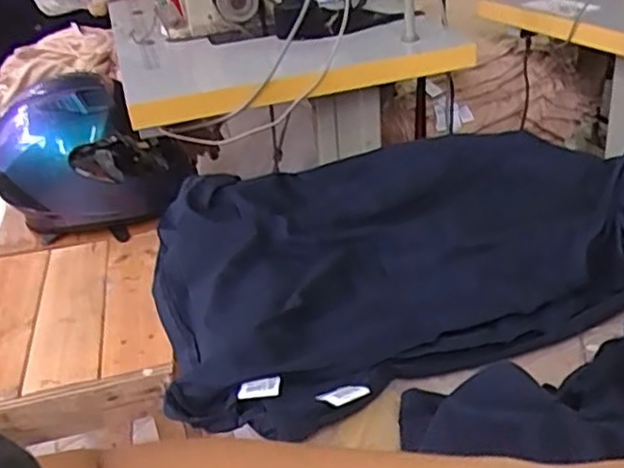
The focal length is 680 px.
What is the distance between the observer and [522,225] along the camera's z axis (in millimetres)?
734

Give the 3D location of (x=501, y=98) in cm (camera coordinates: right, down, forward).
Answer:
(43.9, -31.5, 155.3)

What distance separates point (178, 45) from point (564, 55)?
0.881 m

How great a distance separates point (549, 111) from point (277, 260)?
3.705 ft

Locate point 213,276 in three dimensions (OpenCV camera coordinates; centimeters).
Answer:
(-10.3, 4.5, 72.1)

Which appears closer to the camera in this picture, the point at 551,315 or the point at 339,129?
the point at 551,315

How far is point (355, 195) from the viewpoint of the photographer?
0.849m

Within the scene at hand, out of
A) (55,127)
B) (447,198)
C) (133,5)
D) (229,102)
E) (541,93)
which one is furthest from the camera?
(541,93)

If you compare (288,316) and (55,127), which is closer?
(288,316)

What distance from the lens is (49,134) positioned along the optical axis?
3.796ft

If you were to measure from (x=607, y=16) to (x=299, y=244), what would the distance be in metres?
0.956

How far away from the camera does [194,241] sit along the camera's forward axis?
0.770 meters

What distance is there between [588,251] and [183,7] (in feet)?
2.675

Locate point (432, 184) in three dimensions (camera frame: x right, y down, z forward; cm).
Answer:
(15.0, -6.1, 83.7)

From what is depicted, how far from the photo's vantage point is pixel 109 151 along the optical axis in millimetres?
1178

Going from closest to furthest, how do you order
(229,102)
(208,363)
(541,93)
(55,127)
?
1. (208,363)
2. (229,102)
3. (55,127)
4. (541,93)

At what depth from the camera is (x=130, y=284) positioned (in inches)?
43.20

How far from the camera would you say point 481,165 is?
2.821 ft

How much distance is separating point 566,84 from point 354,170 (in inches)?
35.67

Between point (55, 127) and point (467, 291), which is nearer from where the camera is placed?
point (467, 291)

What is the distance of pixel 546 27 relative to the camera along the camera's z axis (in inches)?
48.32

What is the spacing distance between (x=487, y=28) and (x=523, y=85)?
0.161 metres

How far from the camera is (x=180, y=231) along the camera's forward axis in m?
0.788
